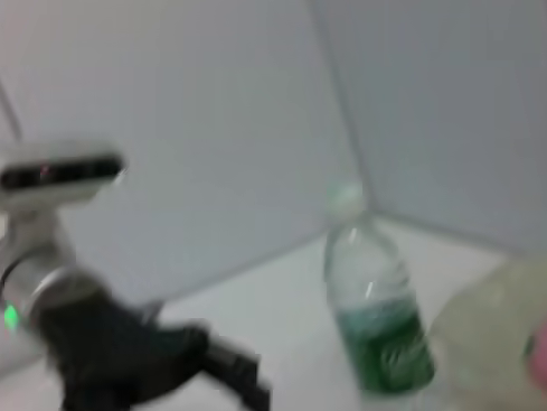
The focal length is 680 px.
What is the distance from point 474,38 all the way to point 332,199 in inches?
10.61

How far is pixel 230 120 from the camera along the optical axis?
86.5 cm

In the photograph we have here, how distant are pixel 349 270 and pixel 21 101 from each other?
0.480m

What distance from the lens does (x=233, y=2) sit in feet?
2.754

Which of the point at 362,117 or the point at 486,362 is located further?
the point at 362,117

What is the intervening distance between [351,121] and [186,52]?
24.0 cm

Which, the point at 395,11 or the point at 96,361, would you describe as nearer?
the point at 96,361

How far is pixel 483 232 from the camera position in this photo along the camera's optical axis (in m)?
0.739

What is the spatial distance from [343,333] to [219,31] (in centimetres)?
48.4

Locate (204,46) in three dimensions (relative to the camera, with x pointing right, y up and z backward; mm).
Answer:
(-86, 197, -835)

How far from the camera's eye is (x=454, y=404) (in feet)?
1.640

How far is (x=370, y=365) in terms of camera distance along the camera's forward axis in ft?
1.546

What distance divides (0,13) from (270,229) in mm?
418

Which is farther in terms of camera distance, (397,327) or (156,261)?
(156,261)

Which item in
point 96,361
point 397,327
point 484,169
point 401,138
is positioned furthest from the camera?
point 401,138

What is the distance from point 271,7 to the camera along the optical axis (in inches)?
33.82

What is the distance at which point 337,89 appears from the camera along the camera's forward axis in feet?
2.984

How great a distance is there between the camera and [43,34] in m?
0.761

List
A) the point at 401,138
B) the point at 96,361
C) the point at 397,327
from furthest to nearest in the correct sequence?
the point at 401,138, the point at 397,327, the point at 96,361

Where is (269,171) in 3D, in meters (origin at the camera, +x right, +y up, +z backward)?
(-0.006, 0.045, -0.898)

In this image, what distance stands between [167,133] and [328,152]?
0.742ft

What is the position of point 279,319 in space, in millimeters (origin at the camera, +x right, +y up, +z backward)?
(6, -122, -726)

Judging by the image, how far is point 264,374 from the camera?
623mm
